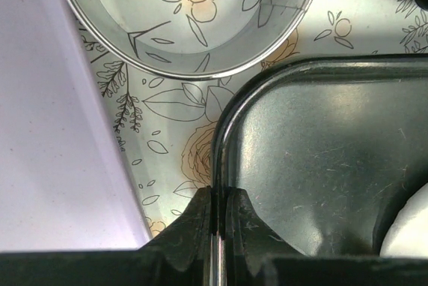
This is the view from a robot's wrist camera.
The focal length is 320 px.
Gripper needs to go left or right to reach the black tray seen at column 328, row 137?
right
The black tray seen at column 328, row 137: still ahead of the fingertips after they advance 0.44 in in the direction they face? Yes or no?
Yes.
